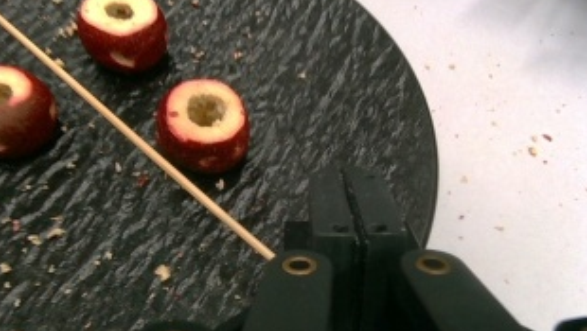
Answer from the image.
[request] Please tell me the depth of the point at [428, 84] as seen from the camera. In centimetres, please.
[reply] I'd say 19 centimeters.
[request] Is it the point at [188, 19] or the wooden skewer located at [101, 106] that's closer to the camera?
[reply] The wooden skewer located at [101, 106] is the nearer one.
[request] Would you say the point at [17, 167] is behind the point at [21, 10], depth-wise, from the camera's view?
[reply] No
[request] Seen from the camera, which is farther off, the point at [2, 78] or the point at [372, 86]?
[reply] The point at [372, 86], it's more distant.
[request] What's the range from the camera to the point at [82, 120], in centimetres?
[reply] The depth is 15 centimeters.
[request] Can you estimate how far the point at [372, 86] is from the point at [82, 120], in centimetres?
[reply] Looks like 11 centimeters.
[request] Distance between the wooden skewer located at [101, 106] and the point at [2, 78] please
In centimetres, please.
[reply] Estimated: 3 centimeters.
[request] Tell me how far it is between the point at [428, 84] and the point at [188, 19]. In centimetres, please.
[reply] That's roughly 11 centimeters.
